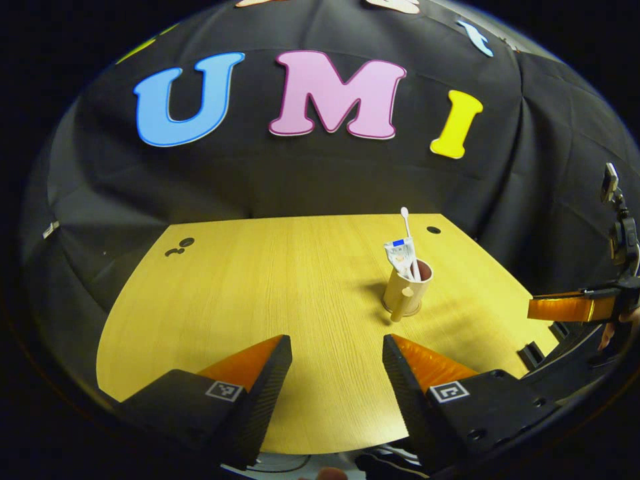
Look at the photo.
Q1. How far does the round coaster at (401, 310) sit from the wooden desktop at (259, 294)? Roughly is fine. Say it as you would aloud.
A1. twenty-eight centimetres

Q2. Estimate how far from the lens the wooden desktop at (259, 294) is. Roughly is fine. Say it as you would aloud.
A2. forty-two centimetres

Q3. Which is at less depth: point (323, 325) or point (377, 293)?
A3. point (323, 325)

Q4. Does point (441, 288) appear deeper in the image than the round coaster at (401, 310)?
A4. yes

Q5. Check whether the distance from the camera to point (276, 299) exceeds 54 centimetres.
A5. no

